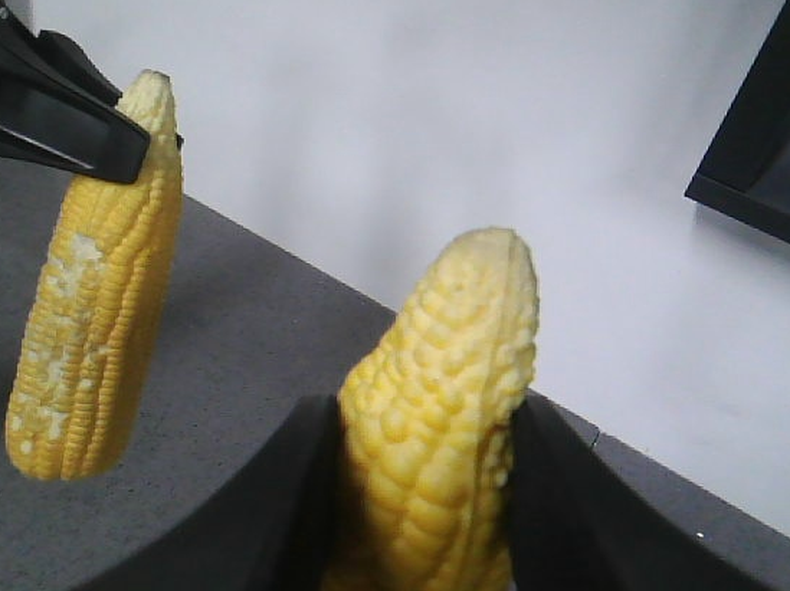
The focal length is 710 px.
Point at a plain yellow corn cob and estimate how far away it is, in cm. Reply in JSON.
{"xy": [92, 321], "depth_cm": 29.2}
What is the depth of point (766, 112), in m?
0.456
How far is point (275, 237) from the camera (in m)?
0.850
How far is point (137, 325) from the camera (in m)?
0.304
